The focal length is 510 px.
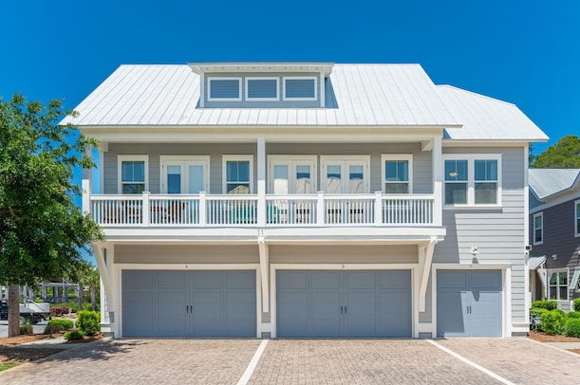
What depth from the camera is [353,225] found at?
46.3 ft

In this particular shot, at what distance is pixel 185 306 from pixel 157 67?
9523mm

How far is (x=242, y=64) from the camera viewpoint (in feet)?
53.3

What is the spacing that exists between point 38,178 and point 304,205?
22.5ft

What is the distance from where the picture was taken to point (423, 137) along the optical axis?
14660 mm

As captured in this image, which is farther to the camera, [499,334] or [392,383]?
[499,334]

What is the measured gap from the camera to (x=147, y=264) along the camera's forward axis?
1555cm

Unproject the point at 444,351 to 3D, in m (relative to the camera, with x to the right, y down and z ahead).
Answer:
(3.99, 4.09, 13.04)

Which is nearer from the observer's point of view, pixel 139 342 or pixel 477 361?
pixel 477 361

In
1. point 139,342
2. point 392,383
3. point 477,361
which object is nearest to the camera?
point 392,383

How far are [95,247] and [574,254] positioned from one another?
756 inches

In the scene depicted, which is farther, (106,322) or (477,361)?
(106,322)

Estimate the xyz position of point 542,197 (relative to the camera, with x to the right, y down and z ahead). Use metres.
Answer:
(12.63, 0.26, 25.40)

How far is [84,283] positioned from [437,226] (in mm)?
27775

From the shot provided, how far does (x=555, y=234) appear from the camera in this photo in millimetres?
23547

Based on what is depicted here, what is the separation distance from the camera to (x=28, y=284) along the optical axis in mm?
12403

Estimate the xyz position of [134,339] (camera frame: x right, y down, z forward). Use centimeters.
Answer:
(-469, 441, 1520)

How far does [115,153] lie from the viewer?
52.1ft

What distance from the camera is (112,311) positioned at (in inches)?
602

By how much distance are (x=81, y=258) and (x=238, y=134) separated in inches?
214

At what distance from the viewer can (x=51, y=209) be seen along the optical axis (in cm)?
1162

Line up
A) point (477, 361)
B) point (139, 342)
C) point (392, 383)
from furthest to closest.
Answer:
point (139, 342) > point (477, 361) > point (392, 383)

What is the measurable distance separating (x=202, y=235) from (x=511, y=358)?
843 cm
